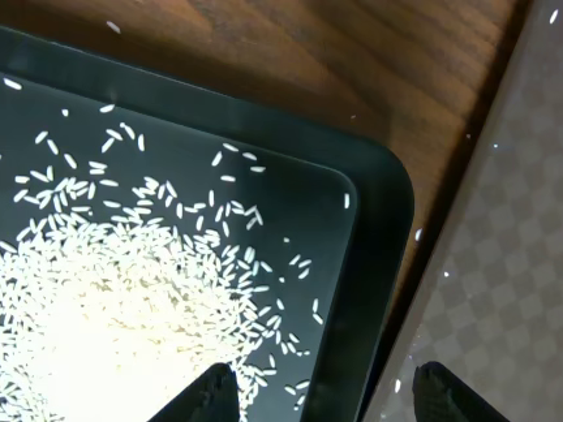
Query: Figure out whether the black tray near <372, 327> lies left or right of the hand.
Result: Right.
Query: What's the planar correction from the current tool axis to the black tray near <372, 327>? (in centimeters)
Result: Right 2.1 centimeters and down 4.2 centimeters.
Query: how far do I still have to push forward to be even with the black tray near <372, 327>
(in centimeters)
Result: 7.3 centimeters.
